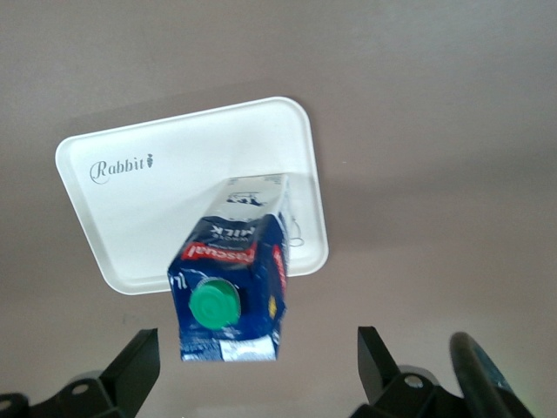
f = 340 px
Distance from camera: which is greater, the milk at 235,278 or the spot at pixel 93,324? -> The spot at pixel 93,324.
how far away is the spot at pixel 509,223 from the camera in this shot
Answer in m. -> 0.400 m.
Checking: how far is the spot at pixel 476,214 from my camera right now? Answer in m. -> 0.400 m.
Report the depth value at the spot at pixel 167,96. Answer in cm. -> 37.7 cm.
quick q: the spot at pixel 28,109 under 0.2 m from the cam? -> No.
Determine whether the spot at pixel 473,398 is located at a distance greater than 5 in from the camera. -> No.
